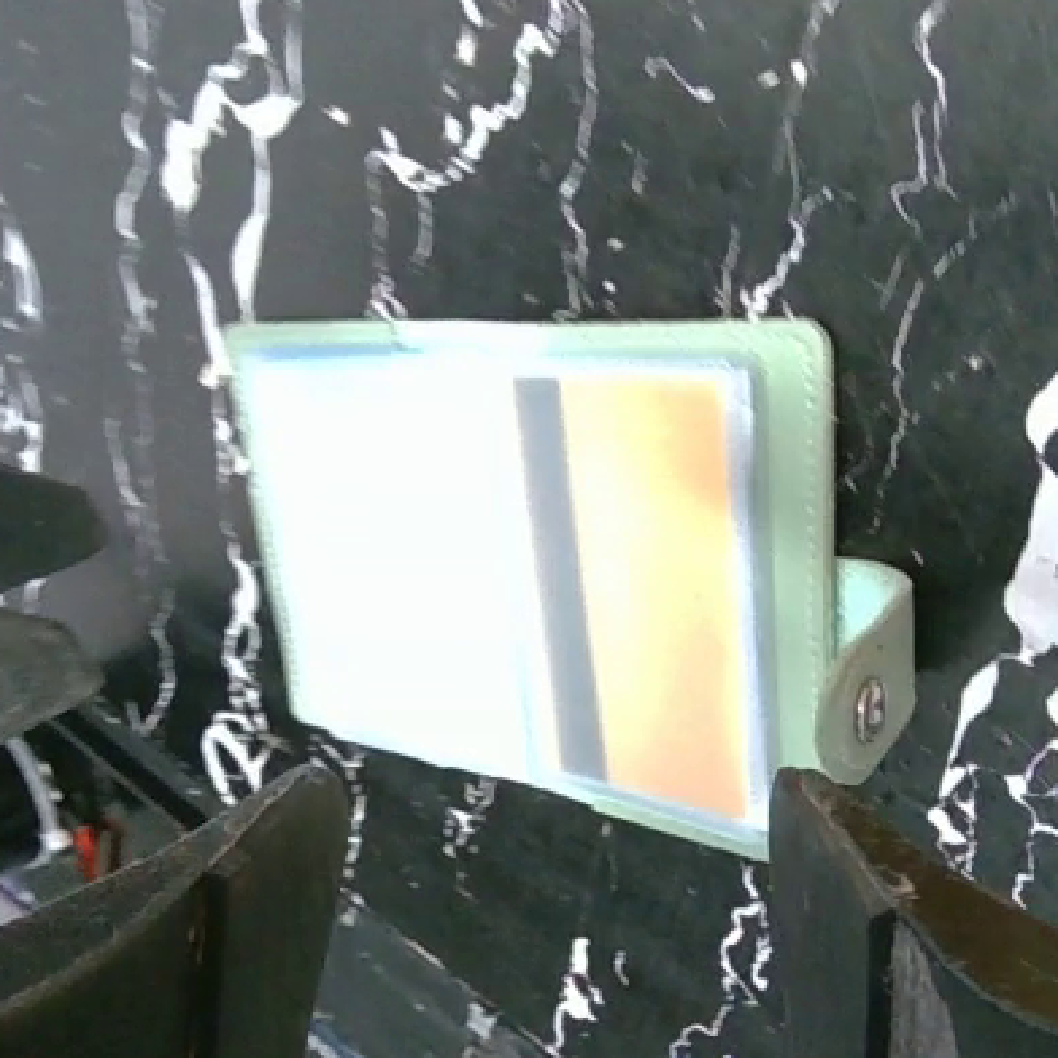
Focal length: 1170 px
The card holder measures 10.0 cm across.
